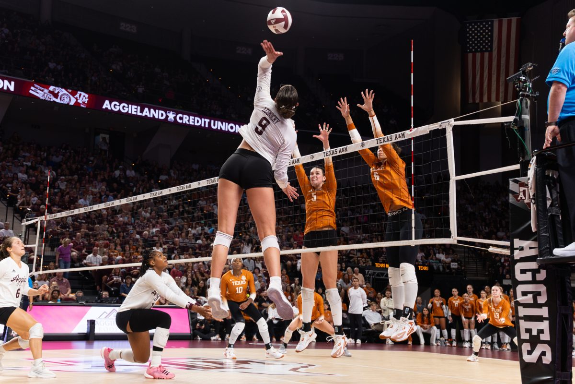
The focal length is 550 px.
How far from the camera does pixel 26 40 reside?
75.0 ft

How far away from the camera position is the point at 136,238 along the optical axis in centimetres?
1739

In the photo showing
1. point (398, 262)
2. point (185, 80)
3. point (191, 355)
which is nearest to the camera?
point (398, 262)

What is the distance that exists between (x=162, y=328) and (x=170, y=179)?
18564 mm

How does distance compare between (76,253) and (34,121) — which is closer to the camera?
(76,253)

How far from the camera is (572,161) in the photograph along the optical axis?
12.5ft

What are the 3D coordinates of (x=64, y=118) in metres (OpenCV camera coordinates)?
(-9.94, -3.29, 24.41)

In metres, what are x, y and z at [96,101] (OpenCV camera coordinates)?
(-7.71, -3.64, 22.00)

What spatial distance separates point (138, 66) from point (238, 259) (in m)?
18.8

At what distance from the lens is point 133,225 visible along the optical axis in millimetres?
17766

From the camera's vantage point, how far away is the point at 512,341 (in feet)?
48.1

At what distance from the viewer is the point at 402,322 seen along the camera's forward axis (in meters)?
6.93

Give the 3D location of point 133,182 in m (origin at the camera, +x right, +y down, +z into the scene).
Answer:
(-6.55, -0.42, 23.23)

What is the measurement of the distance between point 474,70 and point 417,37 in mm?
5757

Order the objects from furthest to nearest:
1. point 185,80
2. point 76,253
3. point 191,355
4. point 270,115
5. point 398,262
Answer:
point 185,80, point 76,253, point 191,355, point 398,262, point 270,115

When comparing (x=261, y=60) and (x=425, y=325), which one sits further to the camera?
(x=425, y=325)

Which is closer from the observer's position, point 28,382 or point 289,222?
point 28,382

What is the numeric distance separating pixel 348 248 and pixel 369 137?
2220 cm

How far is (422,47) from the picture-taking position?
29672 mm

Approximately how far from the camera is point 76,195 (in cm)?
2036

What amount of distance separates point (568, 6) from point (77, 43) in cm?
2193

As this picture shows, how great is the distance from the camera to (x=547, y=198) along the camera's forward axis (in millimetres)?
3949

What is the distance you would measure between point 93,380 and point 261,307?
10705mm
